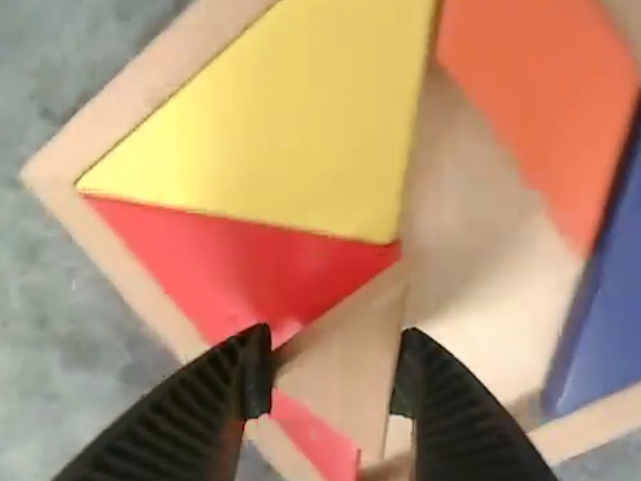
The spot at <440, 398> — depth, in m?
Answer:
Roughly 0.102 m from the viewpoint.
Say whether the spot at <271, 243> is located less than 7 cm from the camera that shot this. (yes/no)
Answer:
no
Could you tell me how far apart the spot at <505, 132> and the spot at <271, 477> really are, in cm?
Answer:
It comes to 11.6 cm.
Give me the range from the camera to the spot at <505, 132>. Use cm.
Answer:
It's roughly 11.1 cm from the lens.
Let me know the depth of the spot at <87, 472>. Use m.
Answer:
About 0.084 m from the camera.
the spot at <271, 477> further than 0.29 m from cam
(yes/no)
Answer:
no
